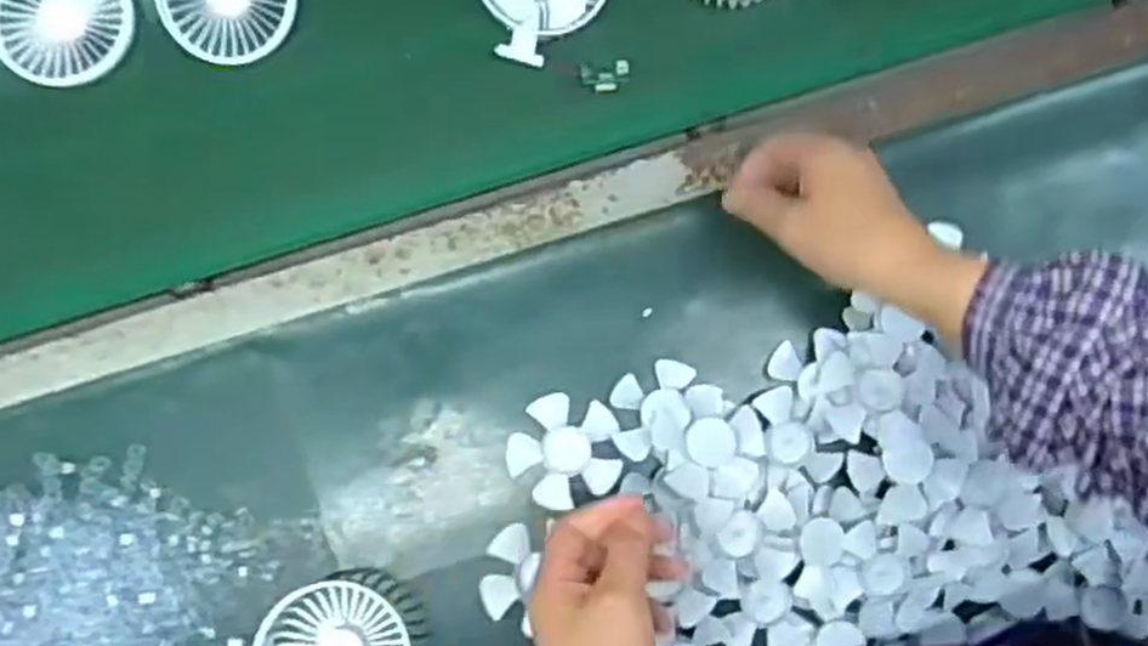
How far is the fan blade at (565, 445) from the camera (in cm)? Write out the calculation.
Opposite edges: (506, 459), (625, 460)
Physical span ≈ 7.5 cm
Span in pixels = √((625 − 506)² + (460 − 459)²) = 119 px
Focal length ≈ 950 px
Depth = focal length × physical span ÷ span in pixels = 950 × 7.5 ÷ 119 = 59.9 cm
